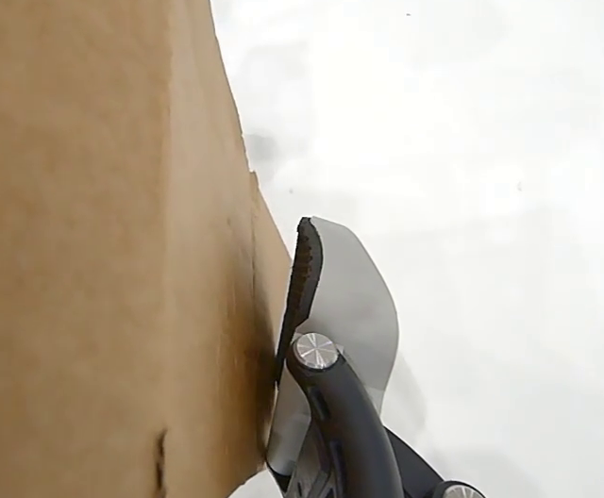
Input: Check whether the distance from the camera to pixel (261, 39) is below 50 centimetres.
Output: yep
Input: From where this photo was taken, how far away is pixel (492, 400)? I need it in centimeters.
Output: 17.2 centimetres
Input: I'd like the distance from the camera to pixel (287, 220). I need it in centimeters.
Output: 20.8 centimetres
Input: Pixel (502, 460) to pixel (585, 181), how far? I need it in centimeters.
Output: 11.3 centimetres
Input: How far is pixel (391, 8) from me, looking through this camera? I need it in centimeters.
Output: 23.8 centimetres
Input: Tell me the distance from the viewpoint to pixel (344, 472). I need it in centimeters.
Output: 7.1 centimetres
